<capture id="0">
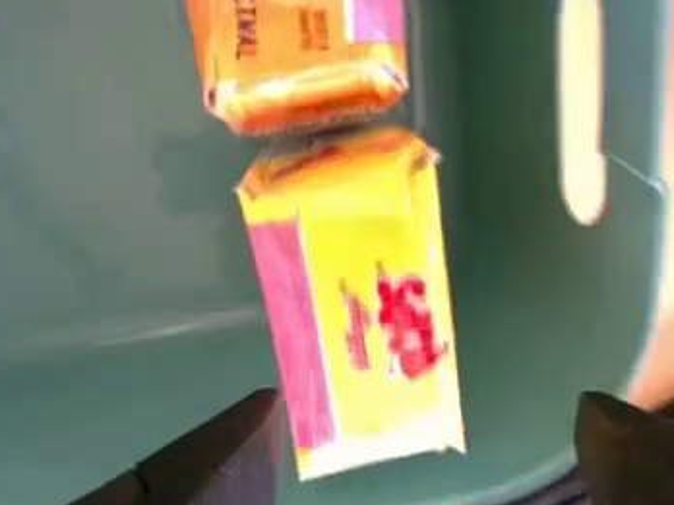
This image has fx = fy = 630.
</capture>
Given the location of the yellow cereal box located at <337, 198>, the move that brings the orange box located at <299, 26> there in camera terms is 0.6 centimeters to the right, 2.9 centimeters down and 0.8 centimeters forward.
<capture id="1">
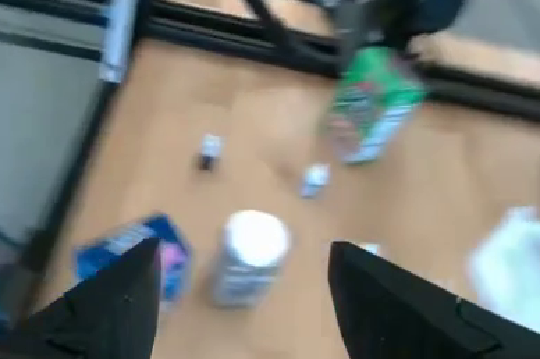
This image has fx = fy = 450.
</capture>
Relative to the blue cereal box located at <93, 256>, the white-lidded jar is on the right in the image.
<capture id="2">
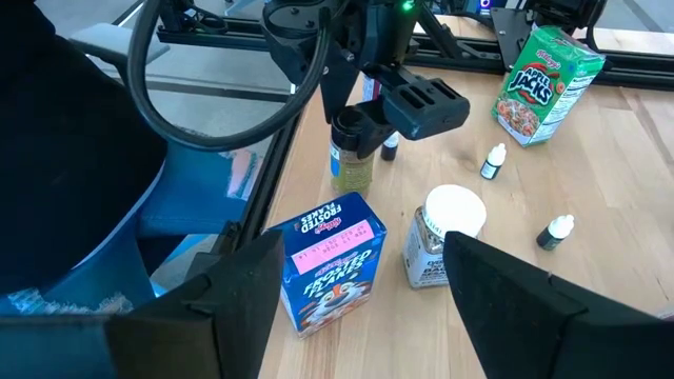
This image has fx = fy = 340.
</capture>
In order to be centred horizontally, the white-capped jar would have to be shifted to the left.
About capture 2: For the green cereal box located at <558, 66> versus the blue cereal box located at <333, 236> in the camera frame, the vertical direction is up.
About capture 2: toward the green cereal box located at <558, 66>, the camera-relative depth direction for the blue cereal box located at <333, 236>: farther
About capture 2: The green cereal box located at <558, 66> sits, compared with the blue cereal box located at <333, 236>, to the right in the photo.
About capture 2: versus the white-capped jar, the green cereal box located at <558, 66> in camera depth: farther
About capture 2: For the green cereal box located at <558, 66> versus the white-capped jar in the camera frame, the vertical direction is up.
